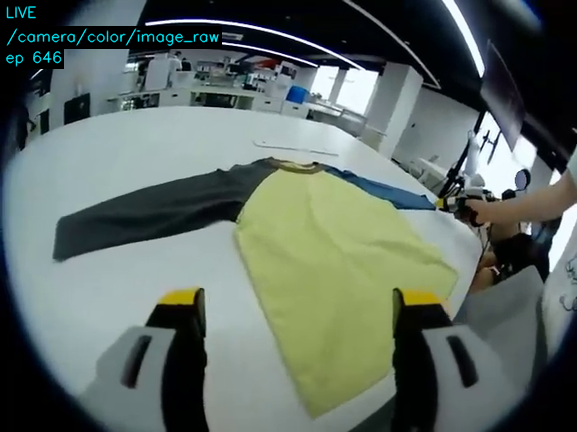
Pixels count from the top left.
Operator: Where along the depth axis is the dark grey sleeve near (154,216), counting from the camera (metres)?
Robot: Roughly 0.197 meters.
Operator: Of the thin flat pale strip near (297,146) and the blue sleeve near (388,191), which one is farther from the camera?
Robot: The thin flat pale strip.
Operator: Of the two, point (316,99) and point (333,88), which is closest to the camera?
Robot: Point (316,99).
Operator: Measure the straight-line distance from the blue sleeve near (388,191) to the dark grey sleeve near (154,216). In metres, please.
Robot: Roughly 0.551 meters.
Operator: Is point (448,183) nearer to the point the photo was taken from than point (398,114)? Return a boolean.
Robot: True
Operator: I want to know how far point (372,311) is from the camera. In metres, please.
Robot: Roughly 0.185 meters.
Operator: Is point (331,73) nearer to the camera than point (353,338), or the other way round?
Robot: Point (353,338).
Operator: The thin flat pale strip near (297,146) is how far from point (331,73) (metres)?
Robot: Roughly 7.181 meters.
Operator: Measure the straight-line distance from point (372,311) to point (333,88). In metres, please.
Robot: Roughly 7.343 meters.
